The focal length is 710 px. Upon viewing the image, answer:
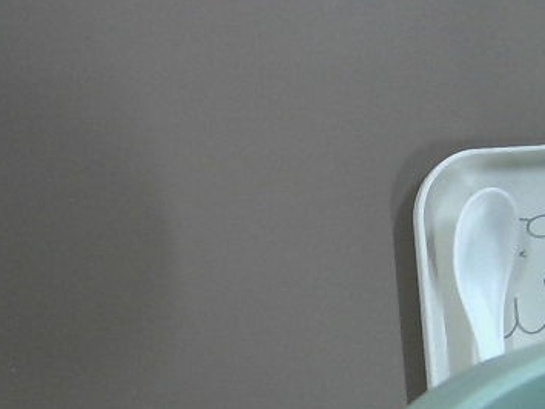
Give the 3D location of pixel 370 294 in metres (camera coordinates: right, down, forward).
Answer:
(0.050, 0.045, 0.359)

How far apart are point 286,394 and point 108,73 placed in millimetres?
174

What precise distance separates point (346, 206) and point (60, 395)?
0.16 m

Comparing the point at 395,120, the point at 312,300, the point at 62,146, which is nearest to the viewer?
the point at 62,146

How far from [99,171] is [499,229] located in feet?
0.66

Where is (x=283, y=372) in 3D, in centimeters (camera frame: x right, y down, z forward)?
(0.5, 8.2, 34.2)

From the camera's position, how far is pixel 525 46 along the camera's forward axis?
399 mm

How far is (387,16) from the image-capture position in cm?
37.8

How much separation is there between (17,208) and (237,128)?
109 millimetres

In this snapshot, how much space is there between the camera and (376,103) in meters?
0.37

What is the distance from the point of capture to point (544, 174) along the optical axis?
15.50 inches

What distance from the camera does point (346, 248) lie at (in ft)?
1.18

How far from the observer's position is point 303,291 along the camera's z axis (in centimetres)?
34.9

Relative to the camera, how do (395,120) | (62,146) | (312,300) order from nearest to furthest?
(62,146) → (312,300) → (395,120)

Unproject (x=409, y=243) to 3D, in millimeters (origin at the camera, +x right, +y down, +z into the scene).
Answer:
(70, 20, 367)

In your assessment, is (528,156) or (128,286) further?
(528,156)

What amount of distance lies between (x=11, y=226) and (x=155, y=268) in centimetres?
6.7

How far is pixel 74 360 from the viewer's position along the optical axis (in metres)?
0.32

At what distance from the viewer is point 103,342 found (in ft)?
1.05

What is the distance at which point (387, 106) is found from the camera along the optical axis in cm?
37.2

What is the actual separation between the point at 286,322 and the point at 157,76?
0.435ft

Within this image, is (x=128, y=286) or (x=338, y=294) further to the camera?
(x=338, y=294)

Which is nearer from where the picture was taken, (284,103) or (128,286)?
(128,286)
